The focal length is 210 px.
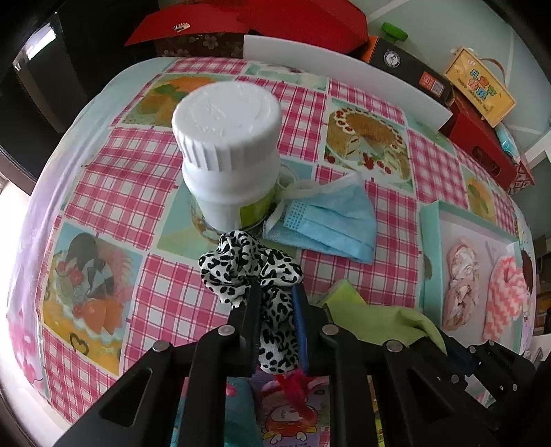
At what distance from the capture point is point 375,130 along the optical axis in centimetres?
22.2

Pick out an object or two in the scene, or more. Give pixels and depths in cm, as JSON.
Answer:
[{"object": "checked tablecloth", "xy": [165, 292], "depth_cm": 14.6}, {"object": "white bottle", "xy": [228, 154], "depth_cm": 7.7}, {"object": "blue face mask", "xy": [330, 220], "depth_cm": 15.3}, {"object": "leopard-print scrunchie", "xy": [256, 271], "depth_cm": 12.8}]

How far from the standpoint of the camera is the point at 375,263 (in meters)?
0.172

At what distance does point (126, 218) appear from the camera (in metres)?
0.157

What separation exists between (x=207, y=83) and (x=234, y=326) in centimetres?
28.2

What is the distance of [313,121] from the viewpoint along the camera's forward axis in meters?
0.212

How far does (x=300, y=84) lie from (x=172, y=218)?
235 mm

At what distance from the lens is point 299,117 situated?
8.34 inches

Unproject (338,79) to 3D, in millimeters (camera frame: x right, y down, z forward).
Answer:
(109, -268, 276)

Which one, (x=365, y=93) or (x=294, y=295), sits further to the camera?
(x=365, y=93)

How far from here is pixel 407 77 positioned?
9.12 inches

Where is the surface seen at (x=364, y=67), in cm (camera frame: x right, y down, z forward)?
(14.9, -28.0, 24.1)

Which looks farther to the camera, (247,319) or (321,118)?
(321,118)

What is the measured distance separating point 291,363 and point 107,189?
0.712 ft

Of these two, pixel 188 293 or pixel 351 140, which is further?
pixel 351 140

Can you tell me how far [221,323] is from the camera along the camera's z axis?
0.146m

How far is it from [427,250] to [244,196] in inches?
7.19

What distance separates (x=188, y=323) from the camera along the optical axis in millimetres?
142
